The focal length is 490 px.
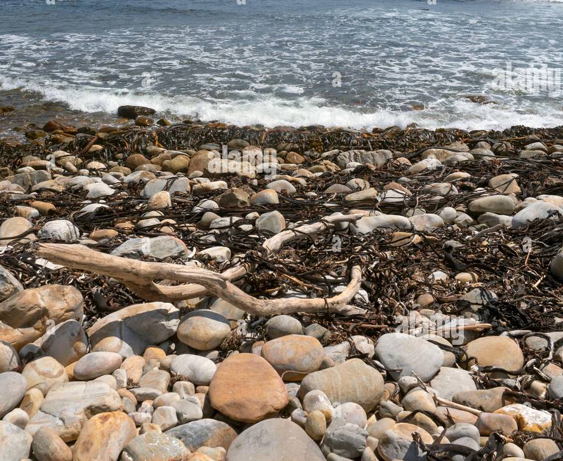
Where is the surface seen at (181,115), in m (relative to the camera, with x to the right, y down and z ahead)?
(-1.83, -2.11, 8.78)

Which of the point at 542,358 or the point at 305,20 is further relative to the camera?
the point at 305,20

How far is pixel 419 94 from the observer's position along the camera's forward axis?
1016cm

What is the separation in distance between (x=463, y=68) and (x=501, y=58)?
6.35 feet

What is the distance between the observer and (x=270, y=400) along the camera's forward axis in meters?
2.35

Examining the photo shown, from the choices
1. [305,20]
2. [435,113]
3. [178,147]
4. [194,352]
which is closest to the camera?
[194,352]

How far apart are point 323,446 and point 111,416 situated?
0.93 meters

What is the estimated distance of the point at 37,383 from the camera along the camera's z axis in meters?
2.46

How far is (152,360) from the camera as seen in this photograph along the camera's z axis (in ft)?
8.91

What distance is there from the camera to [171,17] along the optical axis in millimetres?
20559

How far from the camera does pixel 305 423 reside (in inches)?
90.7

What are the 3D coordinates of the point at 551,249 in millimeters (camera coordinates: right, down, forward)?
(1987, 128, 3845)

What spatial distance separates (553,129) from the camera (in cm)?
819

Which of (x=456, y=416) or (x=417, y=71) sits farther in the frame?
(x=417, y=71)

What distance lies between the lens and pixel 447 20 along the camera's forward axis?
2109 centimetres

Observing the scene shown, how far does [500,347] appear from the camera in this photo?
9.42 ft

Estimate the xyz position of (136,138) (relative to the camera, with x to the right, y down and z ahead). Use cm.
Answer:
(-223, -141, 736)

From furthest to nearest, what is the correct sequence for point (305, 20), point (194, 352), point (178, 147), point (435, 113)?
1. point (305, 20)
2. point (435, 113)
3. point (178, 147)
4. point (194, 352)

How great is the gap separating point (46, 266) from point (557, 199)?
434 cm

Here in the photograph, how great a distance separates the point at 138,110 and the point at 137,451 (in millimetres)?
7587

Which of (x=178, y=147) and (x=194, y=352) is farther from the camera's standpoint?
(x=178, y=147)

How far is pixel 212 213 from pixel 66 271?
1.39m

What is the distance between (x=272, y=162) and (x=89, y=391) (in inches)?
184
